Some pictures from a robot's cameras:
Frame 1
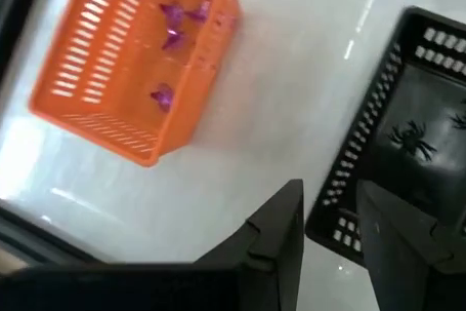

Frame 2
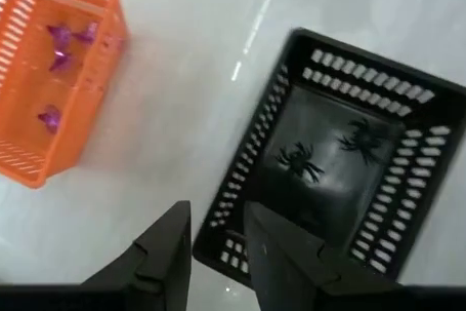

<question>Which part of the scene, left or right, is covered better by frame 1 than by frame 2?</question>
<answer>left</answer>
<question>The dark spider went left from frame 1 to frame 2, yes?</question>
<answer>yes</answer>
